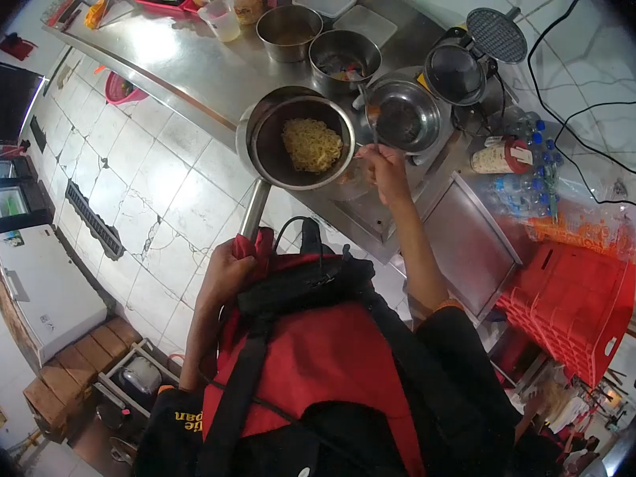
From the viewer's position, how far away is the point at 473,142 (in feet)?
1.896

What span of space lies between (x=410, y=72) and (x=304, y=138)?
358 millimetres

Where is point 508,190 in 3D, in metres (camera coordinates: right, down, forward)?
(0.556, -0.144, 0.546)

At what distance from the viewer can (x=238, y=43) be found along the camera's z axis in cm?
51.9

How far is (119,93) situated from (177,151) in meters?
0.645

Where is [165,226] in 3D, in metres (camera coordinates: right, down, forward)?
(-1.018, -0.088, 1.403)

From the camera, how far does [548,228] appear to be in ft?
1.623

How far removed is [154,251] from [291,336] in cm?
160.0

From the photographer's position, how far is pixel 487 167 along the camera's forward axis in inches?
20.73

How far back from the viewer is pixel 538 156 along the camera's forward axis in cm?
42.8

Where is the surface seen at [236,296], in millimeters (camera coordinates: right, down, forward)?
(-129, 92, 366)

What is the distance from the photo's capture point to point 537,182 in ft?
1.406

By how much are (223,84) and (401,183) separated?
0.547 meters

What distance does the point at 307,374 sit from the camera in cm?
19.9

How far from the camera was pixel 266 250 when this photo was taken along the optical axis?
43.5 cm

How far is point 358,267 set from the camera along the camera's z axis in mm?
416

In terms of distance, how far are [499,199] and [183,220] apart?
5.381 feet

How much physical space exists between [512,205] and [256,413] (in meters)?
0.818
